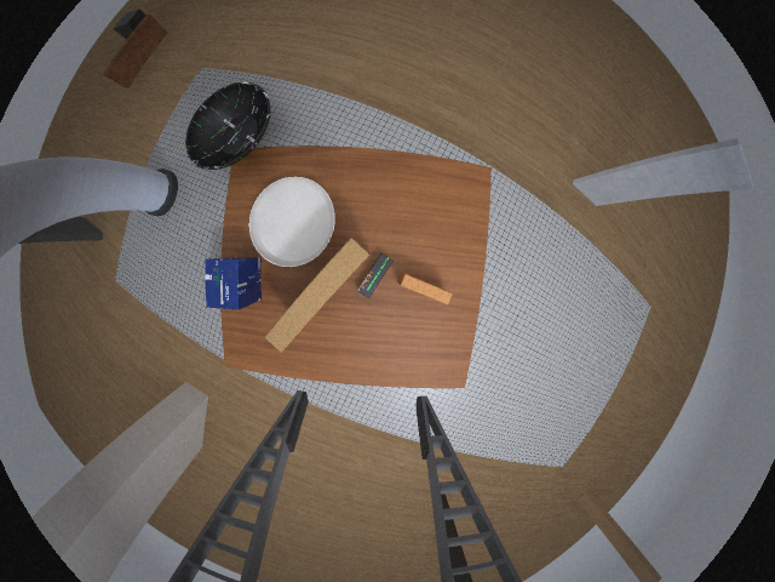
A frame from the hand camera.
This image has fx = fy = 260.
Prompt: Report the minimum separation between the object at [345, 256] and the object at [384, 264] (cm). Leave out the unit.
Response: 1.2

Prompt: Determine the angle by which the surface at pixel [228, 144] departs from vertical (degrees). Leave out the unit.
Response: 89

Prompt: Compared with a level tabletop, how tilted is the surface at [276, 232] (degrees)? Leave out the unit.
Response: 0

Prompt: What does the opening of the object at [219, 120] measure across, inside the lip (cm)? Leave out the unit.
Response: 15.2

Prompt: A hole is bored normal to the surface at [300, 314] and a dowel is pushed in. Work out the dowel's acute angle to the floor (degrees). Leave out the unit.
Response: 90

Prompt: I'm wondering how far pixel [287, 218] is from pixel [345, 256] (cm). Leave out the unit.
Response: 15.8

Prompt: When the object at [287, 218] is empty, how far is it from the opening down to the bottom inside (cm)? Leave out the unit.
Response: 1.6

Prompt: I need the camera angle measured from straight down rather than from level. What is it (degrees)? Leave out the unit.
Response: 9

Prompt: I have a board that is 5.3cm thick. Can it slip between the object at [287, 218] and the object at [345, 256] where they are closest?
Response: No.

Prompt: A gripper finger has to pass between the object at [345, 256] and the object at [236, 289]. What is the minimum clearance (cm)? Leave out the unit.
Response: 5.6

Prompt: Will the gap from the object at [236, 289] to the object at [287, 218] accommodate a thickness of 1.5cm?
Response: No.

